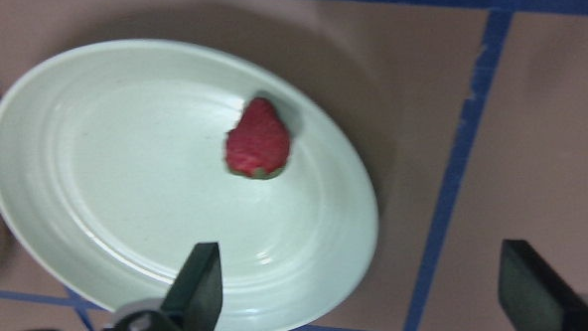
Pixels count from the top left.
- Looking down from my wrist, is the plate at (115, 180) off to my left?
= Yes.
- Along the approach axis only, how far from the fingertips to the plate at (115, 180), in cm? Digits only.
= 8.5
